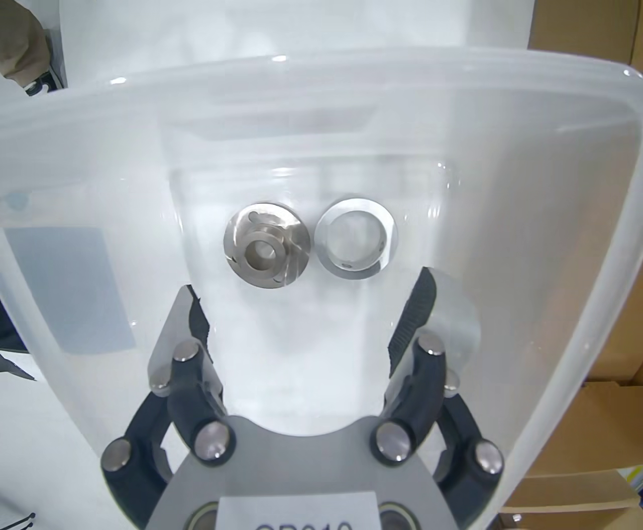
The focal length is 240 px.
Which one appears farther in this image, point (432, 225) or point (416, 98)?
point (432, 225)

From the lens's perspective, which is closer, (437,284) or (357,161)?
(437,284)

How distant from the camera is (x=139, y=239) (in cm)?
16.0

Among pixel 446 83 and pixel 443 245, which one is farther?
pixel 443 245

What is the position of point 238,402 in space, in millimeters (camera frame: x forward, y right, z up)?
(221, -74, -132)

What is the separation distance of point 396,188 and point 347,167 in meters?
0.033

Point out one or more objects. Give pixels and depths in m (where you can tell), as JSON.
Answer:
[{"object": "clear plastic bin", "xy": [577, 151]}, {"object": "plain ring", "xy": [356, 237]}, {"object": "flanged hub", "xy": [266, 249], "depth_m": 0.158}]

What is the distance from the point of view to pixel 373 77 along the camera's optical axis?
124 mm

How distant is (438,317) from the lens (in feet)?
0.269

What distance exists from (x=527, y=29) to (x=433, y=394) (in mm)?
183

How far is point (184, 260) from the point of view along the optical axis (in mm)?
167

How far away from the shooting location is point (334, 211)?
0.150 m

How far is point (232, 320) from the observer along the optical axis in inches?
7.35

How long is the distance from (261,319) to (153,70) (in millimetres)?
170

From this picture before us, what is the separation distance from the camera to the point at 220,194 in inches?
5.89

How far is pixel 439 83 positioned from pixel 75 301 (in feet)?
0.949

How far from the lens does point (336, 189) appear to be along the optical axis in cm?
14.7

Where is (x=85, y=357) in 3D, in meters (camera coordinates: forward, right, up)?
(0.197, -0.202, -0.084)
